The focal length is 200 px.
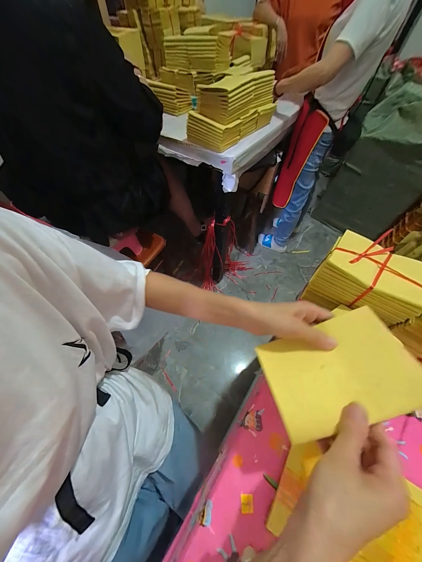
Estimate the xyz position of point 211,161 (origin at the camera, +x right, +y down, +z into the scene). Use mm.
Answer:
(1, -439, 739)

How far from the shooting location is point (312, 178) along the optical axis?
107.6cm

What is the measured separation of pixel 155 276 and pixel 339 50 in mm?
950

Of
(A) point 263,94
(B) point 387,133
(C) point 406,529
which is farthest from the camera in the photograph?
(B) point 387,133

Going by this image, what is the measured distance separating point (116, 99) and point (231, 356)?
1150 millimetres

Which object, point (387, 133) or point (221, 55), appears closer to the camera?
point (221, 55)

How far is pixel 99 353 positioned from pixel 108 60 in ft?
2.377

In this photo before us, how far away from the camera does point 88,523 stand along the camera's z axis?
330 millimetres

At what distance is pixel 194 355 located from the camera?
1131 millimetres

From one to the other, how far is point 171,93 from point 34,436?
1.183 m

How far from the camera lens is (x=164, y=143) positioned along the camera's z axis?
0.785 meters

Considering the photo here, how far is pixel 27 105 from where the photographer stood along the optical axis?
1.675ft

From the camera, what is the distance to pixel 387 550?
0.273m

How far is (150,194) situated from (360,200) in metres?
1.438

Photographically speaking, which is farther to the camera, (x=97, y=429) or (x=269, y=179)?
(x=269, y=179)

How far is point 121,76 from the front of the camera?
0.545 m

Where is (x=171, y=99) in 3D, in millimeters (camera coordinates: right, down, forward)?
(-175, -814, 899)

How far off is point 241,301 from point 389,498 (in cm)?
21.8

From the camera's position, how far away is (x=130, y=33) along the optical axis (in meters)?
1.048

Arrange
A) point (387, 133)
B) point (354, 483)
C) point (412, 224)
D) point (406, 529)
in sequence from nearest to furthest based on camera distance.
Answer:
point (354, 483) < point (406, 529) < point (387, 133) < point (412, 224)

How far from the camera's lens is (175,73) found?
106.9 cm

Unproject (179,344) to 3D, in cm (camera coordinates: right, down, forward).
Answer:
(-18.0, 36.6, 115.5)

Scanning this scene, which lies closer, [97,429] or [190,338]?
[97,429]
